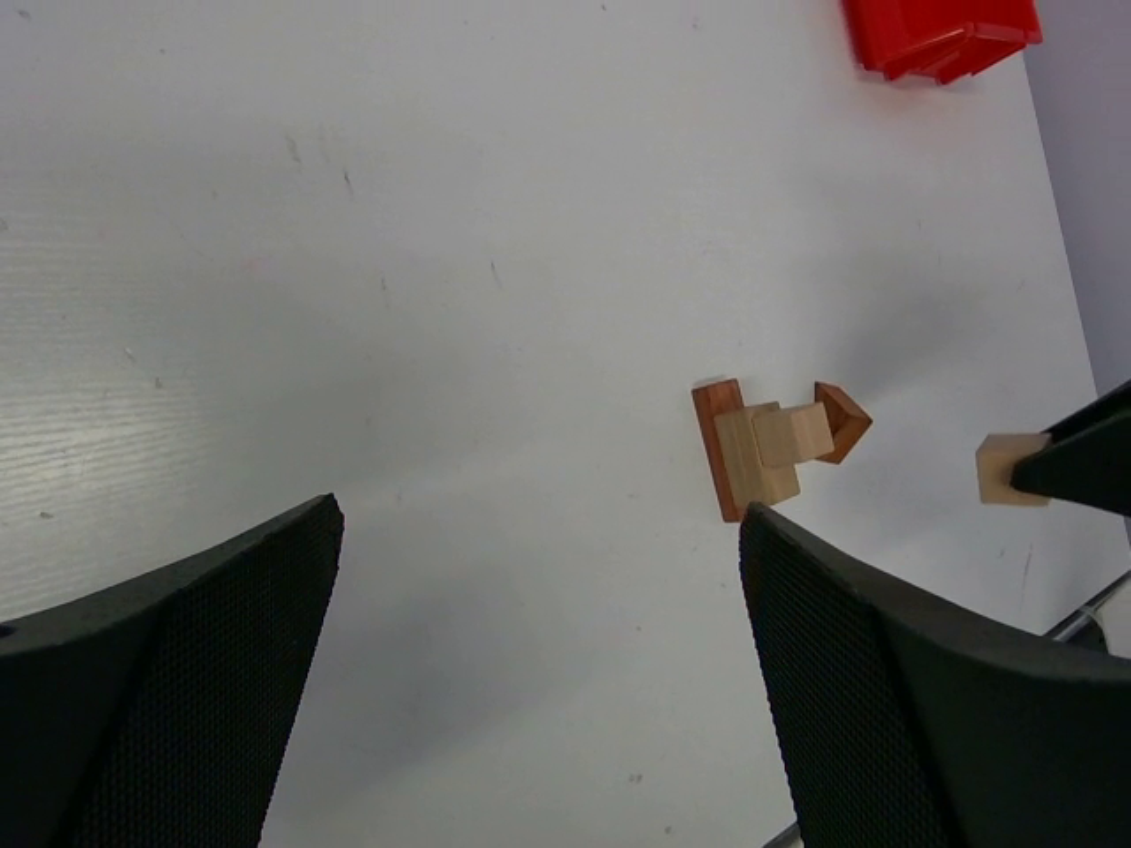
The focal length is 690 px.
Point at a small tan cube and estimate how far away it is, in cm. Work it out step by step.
Pixel: (796, 433)
Endpoints: (759, 443), (830, 427)
Size in pixels = sqrt((830 - 759)**2 + (443 - 427)**2) = 73 px
Physical size ~ 4.1 cm
Depth = focal length * physical size / size in pixels = 690 * 4.1 / 73 = 38.8 cm
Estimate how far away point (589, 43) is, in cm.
43.6
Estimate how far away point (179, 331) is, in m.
0.297
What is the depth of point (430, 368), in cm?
35.6
